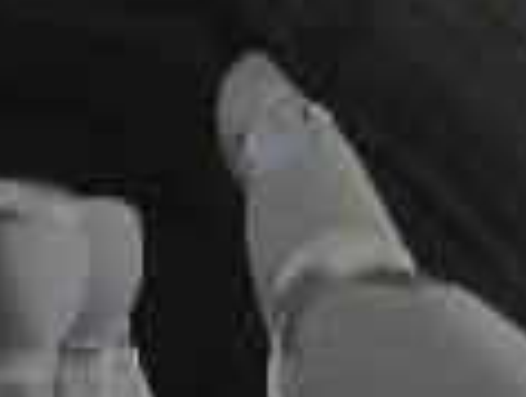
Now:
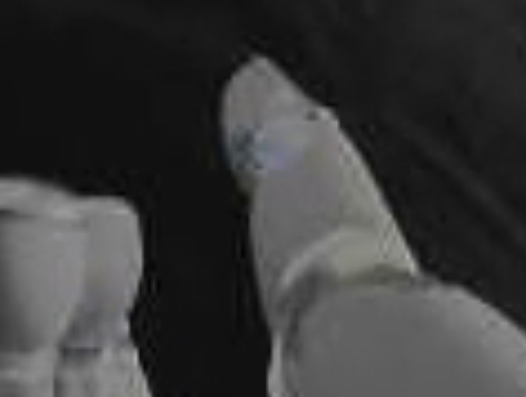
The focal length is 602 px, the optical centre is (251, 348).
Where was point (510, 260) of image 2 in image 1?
[476, 270]
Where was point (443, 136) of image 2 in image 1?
[410, 143]
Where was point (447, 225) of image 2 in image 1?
[413, 234]
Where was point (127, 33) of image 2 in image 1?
[86, 34]
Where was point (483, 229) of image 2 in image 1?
[449, 238]
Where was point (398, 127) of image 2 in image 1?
[364, 133]
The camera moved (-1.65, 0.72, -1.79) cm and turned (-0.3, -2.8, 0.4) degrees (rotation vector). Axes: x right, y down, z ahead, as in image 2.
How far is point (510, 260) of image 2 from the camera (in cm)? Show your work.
Same point in image 1: (476, 270)
Lens distortion: too large to triangulate
Estimated depth ≈ 114.0 cm
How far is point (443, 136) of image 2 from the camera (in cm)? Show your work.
Same point in image 1: (410, 143)
Lens distortion: too large to triangulate
Estimated depth ≈ 113.2 cm
